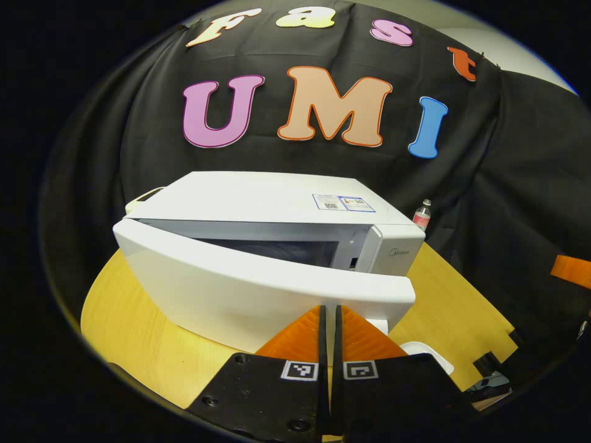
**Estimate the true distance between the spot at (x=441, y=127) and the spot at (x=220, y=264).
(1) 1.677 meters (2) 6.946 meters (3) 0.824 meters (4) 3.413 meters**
(3)

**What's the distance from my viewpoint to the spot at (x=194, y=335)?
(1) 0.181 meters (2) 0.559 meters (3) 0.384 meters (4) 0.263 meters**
(4)

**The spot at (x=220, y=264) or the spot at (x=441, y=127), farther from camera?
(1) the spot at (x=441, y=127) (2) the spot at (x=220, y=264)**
(1)

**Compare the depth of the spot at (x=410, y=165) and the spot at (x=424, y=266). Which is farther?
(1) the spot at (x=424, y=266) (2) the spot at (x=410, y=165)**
(2)

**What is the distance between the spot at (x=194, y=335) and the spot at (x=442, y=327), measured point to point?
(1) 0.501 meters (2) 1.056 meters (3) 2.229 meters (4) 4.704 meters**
(1)

